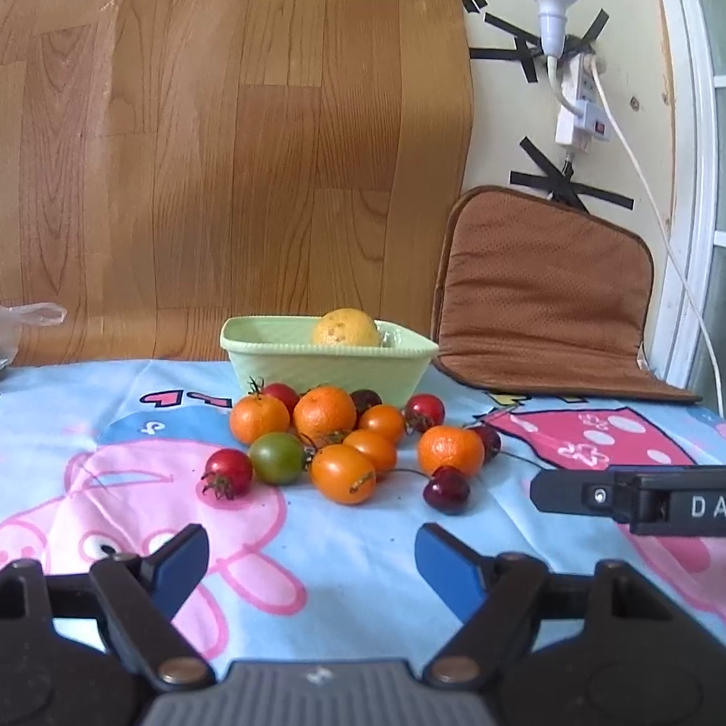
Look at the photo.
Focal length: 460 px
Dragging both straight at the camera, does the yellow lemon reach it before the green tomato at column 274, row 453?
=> no
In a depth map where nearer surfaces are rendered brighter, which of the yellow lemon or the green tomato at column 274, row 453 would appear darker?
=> the yellow lemon
